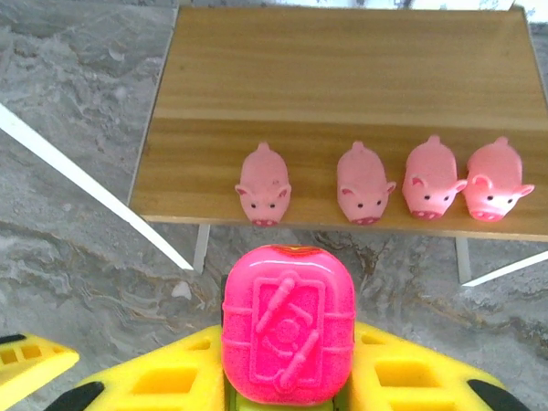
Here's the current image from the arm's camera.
Operator: How far into the scene is the pigs at (364, 184), counting from the camera (inches)? Round it.
Robot: 8 inches
Operator: What's the distance from my viewpoint to the shelf at (343, 70) (inches)? Round it.
Robot: 11 inches
Operator: Can you estimate how far the magenta-topped car at (289, 321) is from the shelf at (343, 70) (inches)? Round it.
Robot: 10 inches
Operator: Report the depth value at the point at (23, 198). Answer in inches. Round it.
Robot: 17 inches
Operator: What distance separates the point at (149, 166) from the camera (inches)? Round it.
Robot: 10 inches
Operator: Length of the straight line joining the point at (149, 166) and the pigs at (364, 184) (inches)? Round it.
Robot: 6 inches
Operator: Calculate the distance from the point at (119, 131) to the point at (23, 198). Answer in inches. Round it.
Robot: 5 inches
Operator: Give the depth of the point at (136, 188) relative to the camera. Answer in inches. Round it.
Robot: 10 inches
